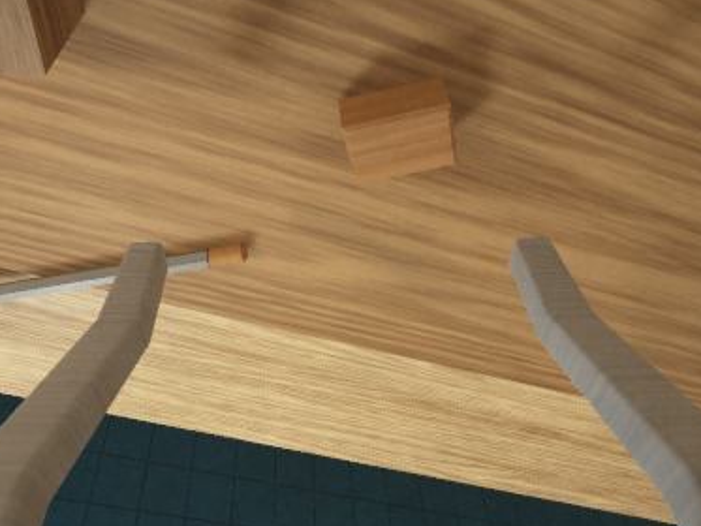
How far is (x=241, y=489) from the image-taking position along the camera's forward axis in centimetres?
62.2

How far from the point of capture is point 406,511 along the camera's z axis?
0.701 m

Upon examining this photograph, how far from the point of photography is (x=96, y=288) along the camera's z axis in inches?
8.97

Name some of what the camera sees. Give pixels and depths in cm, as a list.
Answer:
- pencil [76,280]: 21.5 cm
- block [399,130]: 16.2 cm

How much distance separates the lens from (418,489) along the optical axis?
0.726 m

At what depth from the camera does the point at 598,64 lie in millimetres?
171

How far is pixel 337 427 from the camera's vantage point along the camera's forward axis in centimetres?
32.8

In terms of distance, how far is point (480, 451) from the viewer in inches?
14.11

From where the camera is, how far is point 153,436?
608 millimetres
